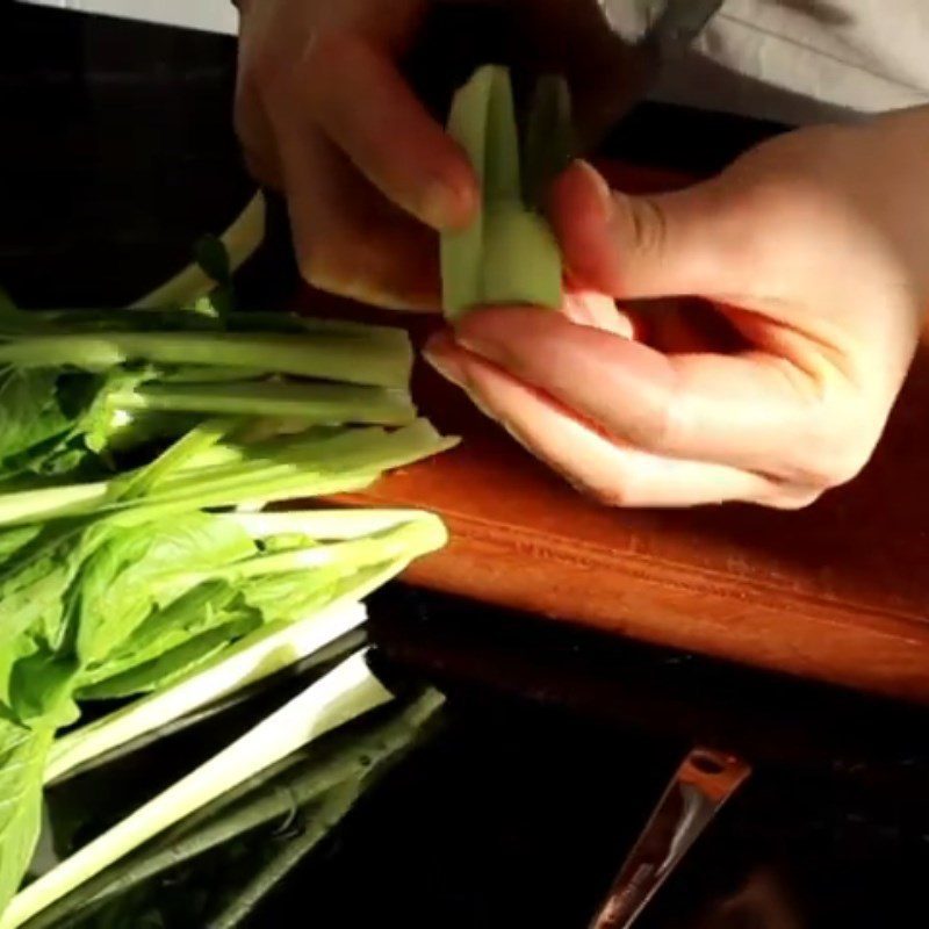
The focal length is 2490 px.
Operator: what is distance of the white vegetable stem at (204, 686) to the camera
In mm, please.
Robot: Close to 527 millimetres.
